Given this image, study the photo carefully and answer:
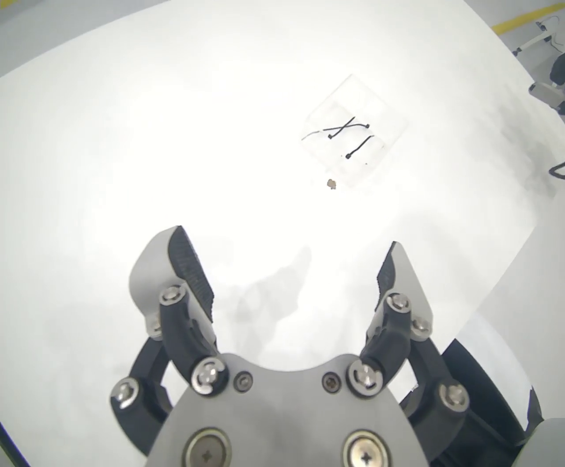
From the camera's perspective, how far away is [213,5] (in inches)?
10.92

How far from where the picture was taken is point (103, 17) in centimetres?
24.5

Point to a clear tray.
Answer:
[374,101]

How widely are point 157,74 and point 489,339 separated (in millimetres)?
833

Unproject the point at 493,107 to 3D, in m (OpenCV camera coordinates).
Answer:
(0.367, -0.225, 0.339)

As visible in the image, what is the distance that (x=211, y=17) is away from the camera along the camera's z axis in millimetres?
273

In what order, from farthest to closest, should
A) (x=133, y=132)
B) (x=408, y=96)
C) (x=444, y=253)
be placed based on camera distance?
(x=408, y=96) → (x=444, y=253) → (x=133, y=132)

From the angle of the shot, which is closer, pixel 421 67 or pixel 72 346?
pixel 72 346

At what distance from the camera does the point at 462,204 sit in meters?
0.29

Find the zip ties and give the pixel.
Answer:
(343, 127)

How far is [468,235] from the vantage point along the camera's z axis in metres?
0.28

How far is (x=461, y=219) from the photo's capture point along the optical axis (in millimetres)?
283

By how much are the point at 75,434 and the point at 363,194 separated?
1.263 feet

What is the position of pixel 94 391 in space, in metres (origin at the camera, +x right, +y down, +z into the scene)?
(-0.178, 0.145, 0.178)

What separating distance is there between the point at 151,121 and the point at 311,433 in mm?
305

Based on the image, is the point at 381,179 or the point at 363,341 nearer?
the point at 363,341

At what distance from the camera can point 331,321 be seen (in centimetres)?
23.1

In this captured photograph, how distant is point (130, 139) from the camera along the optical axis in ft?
0.74

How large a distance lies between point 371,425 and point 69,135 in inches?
13.66
